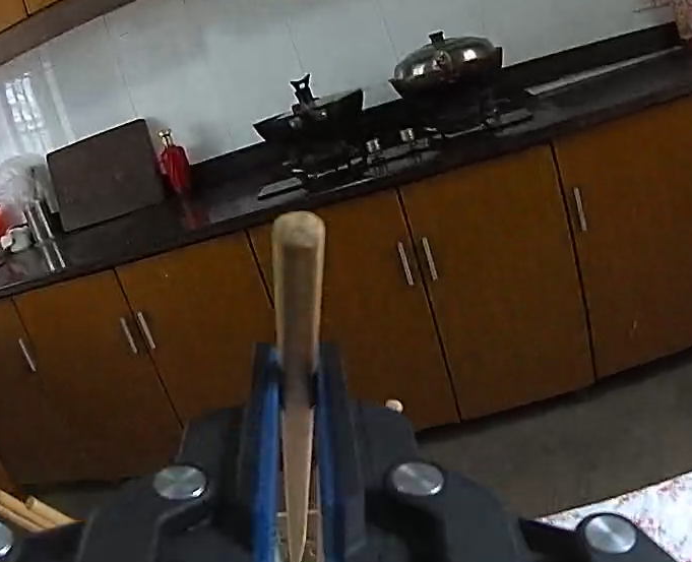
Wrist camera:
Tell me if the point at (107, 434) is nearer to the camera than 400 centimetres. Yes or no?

Yes

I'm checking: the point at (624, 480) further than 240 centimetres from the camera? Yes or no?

No

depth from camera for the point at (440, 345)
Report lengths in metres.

Approx. 1.564 metres

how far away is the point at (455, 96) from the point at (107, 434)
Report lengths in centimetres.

Approx. 139.8 centimetres

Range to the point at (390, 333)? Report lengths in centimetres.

Approx. 156.1 centimetres

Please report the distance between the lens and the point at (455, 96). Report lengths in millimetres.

Approx. 1566 millimetres

